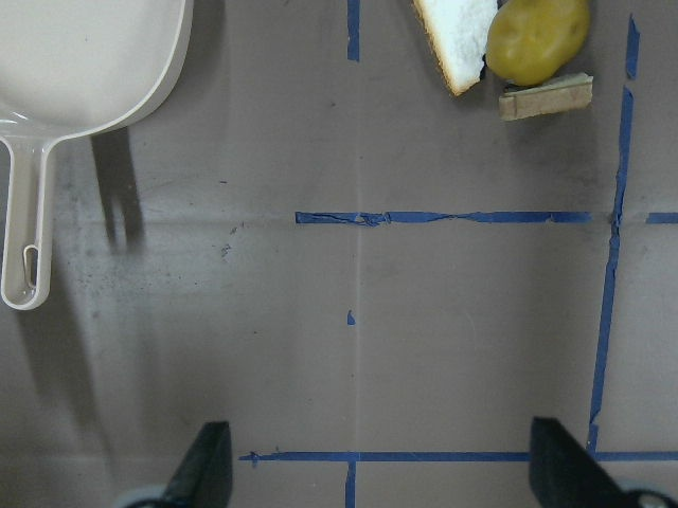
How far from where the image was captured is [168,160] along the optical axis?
43.8 centimetres

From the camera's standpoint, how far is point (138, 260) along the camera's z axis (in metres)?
0.456

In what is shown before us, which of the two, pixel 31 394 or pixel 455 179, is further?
pixel 31 394

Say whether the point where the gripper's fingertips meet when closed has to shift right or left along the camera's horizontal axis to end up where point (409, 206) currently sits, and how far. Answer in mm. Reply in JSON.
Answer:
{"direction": "right", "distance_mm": 50}

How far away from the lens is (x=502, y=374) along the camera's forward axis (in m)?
0.473

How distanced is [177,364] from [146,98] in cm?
24.7

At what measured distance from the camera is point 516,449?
488 millimetres

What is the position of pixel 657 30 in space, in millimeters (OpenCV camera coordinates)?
(267, -190, 413)

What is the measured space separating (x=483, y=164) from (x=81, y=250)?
374 millimetres

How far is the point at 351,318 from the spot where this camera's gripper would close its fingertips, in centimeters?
30.4

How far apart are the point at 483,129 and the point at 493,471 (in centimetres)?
33.4

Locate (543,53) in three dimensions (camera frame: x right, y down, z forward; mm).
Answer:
(151, -150, 367)

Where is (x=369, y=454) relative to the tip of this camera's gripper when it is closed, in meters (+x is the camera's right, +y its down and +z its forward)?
(0.016, 0.142, 0.331)

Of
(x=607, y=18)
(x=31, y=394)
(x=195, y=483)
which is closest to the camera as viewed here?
(x=195, y=483)

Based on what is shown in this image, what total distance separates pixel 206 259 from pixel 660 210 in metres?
0.414

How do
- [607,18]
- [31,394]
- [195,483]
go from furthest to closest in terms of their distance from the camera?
[31,394] > [607,18] > [195,483]

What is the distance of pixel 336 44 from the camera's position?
418 millimetres

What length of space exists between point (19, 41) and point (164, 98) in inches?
5.34

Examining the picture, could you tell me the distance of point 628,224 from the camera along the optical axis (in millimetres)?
444

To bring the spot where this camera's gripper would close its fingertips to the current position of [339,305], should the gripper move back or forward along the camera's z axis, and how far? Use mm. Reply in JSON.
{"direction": "forward", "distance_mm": 302}

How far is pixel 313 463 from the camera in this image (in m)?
0.493

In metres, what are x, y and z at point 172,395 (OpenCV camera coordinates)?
(-0.165, 0.138, 0.481)

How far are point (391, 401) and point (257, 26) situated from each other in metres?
0.362

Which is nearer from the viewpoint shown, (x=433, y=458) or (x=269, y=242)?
(x=269, y=242)

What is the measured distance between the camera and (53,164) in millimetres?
376

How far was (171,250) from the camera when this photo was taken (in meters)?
0.454
